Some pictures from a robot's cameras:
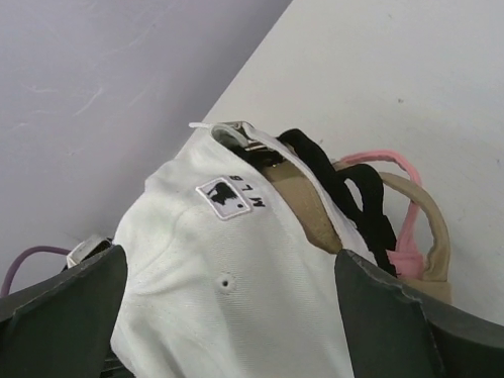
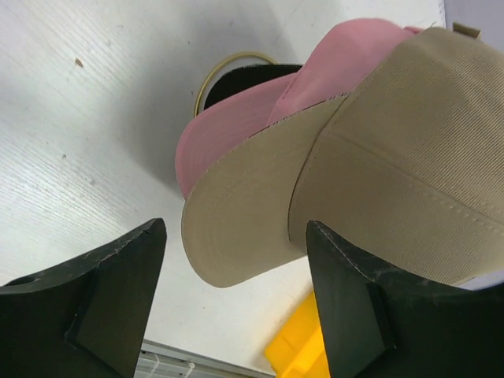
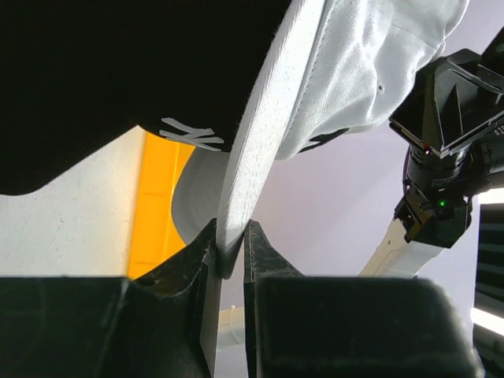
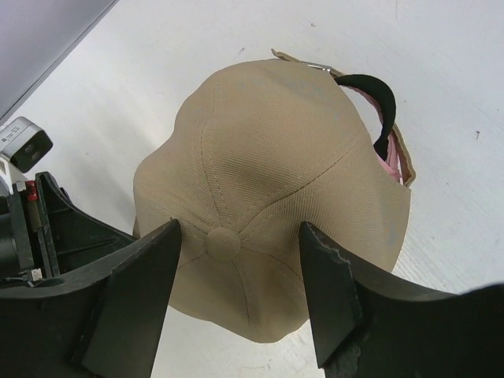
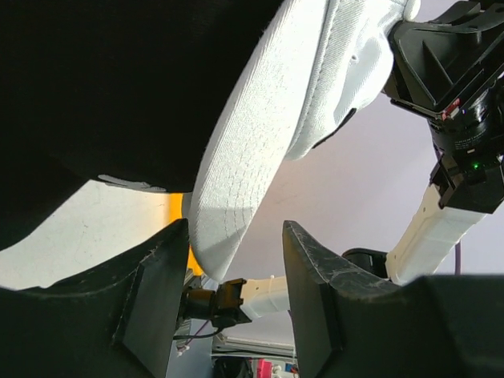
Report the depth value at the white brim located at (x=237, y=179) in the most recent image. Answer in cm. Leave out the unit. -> 10.7
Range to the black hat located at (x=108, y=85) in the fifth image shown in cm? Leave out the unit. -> 10.8
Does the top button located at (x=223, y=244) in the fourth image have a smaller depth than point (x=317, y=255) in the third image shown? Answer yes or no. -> Yes
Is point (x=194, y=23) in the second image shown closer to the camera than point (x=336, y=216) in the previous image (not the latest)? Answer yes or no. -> No
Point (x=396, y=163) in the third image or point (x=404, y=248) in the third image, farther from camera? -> point (x=396, y=163) in the third image
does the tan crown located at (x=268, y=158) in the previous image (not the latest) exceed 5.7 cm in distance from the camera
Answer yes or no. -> Yes
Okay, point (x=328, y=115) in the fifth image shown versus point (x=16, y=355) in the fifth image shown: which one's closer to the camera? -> point (x=16, y=355) in the fifth image shown
